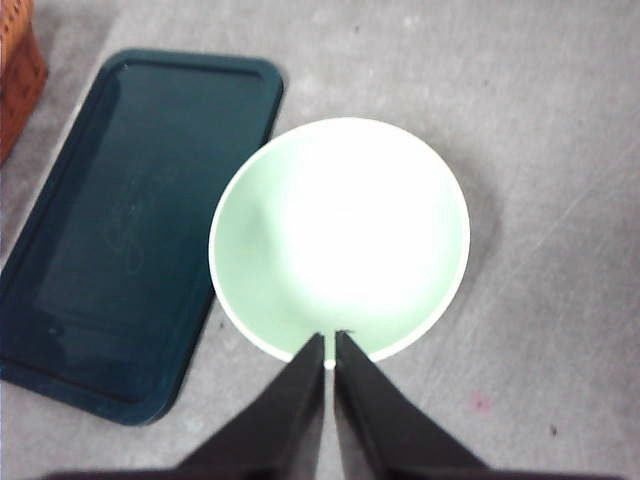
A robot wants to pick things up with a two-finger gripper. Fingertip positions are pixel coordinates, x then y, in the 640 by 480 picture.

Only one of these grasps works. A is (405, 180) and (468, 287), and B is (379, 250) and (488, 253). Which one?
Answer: B

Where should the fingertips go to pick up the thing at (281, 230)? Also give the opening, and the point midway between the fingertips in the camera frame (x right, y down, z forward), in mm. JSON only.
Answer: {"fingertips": [[386, 222], [464, 184]], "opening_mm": 50, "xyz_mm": [56, -20, 261]}

